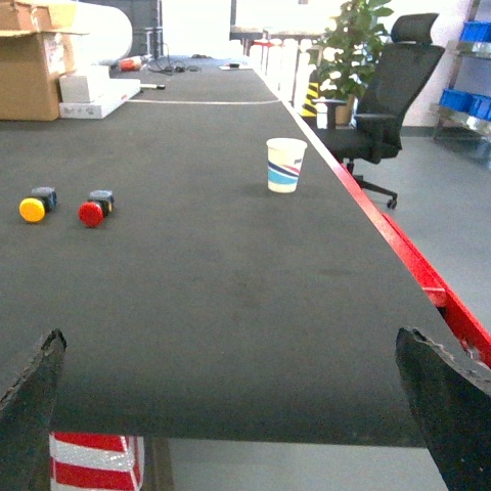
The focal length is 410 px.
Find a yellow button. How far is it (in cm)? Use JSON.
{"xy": [33, 210], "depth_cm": 65.3}
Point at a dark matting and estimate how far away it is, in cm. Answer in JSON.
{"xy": [228, 309], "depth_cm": 47.8}
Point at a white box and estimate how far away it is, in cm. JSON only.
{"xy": [121, 89], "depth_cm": 153.9}
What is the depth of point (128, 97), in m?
1.58
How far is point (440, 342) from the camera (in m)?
0.44
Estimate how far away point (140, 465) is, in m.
1.02
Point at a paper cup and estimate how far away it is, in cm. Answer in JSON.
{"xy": [284, 150], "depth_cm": 75.7}
